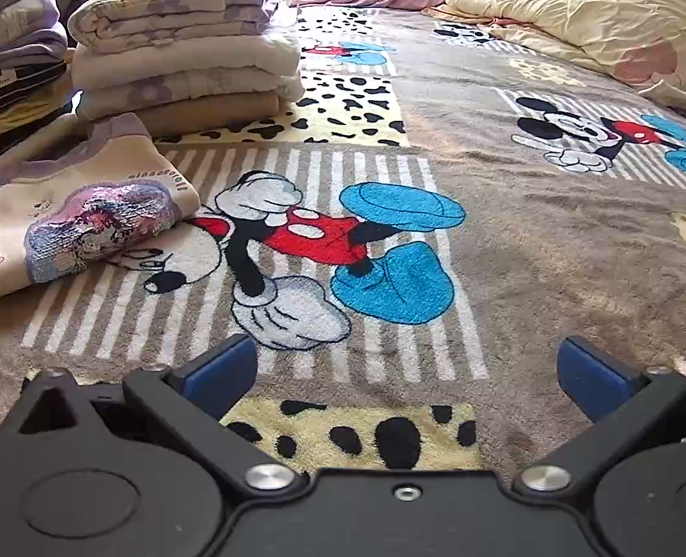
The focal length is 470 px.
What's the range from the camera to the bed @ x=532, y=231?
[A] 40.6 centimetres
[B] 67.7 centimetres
[A]

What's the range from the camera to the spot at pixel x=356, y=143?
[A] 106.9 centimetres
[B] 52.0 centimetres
[B]

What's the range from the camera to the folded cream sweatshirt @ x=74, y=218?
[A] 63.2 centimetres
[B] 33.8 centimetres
[B]

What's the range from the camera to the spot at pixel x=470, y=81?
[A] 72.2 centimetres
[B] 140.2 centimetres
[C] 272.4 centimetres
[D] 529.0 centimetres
[A]

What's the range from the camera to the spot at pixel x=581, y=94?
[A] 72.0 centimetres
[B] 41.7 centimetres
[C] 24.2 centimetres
[A]

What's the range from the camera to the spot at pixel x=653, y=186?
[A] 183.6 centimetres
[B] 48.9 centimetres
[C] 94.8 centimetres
[B]

